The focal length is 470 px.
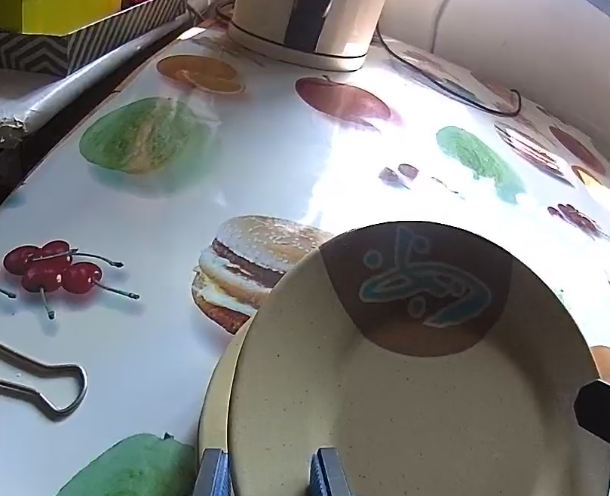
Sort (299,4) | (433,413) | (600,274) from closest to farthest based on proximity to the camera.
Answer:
(433,413) → (600,274) → (299,4)

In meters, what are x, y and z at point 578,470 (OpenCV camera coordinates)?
(0.105, 0.076, 0.137)

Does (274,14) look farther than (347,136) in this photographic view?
Yes

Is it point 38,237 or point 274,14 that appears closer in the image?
point 38,237

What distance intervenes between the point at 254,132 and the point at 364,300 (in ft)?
0.614

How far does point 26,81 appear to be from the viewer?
0.991 ft

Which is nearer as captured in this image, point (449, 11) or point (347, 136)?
point (347, 136)

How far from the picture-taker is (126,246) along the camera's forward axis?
205mm

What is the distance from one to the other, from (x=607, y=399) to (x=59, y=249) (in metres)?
0.234

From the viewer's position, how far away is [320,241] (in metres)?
0.241

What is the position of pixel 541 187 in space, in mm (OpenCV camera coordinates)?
(219, -66, 392)

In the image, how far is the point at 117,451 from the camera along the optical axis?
0.453 feet

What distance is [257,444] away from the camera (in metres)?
0.112

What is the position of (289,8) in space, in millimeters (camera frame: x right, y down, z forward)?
(-9, -218, 379)

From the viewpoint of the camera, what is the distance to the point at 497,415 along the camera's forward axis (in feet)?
0.486

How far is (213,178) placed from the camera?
255mm

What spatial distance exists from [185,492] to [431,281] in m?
0.111

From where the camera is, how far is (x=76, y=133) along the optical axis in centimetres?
25.9

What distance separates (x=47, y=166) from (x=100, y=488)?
0.596 feet

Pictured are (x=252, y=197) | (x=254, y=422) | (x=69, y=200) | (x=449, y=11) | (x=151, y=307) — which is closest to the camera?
(x=254, y=422)

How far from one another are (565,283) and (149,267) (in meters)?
0.270

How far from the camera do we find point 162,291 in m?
0.192

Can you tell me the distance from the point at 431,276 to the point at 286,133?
187mm
